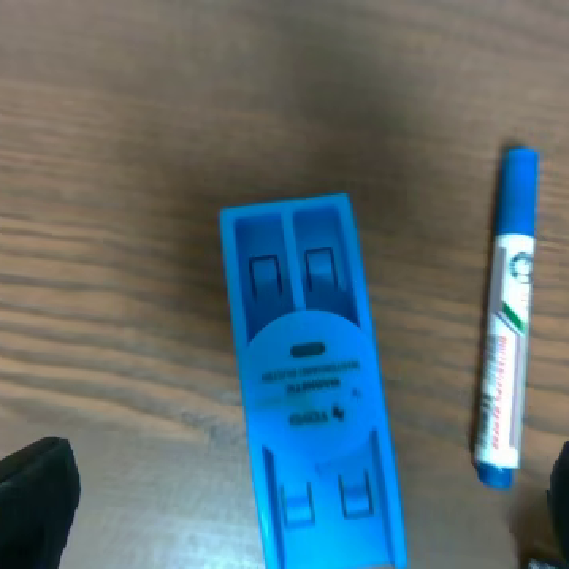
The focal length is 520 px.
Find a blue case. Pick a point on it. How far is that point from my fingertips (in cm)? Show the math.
Where the fingertips would meet: pixel (304, 468), depth ≈ 9.5 cm
Blue case: pixel (317, 427), depth ≈ 18.4 cm
Ahead = object depth - fingertip depth = 18.4 - 9.5 = 8.9 cm
Right of the fingertips ≈ 0.4 cm
Down from the fingertips ≈ 1.7 cm
Straight-line distance = √(ahead² + right² + down²) = √(8.9² + 0.4² + 1.7²) = 9.1 cm
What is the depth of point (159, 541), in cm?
20.1
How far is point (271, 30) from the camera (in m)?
0.235
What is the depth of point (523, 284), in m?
0.208
